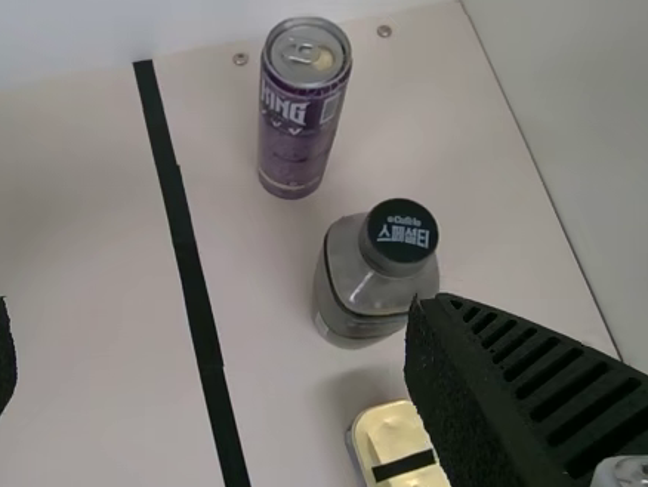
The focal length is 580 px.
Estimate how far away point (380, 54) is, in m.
0.540
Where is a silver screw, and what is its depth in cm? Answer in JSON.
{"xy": [645, 478], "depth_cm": 6.1}
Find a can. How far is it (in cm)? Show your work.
Position in the image: (306, 52)
Opposite edges: (261, 106), (341, 109)
Span in the image = sqrt((341 - 261)**2 + (109 - 106)**2) = 80 px
True span ~ 5.3 cm
Distance from the camera = focal length * true span / span in the image = 580 * 5.3 / 80 = 38.4 cm
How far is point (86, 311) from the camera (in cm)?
46.0
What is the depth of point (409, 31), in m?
0.549
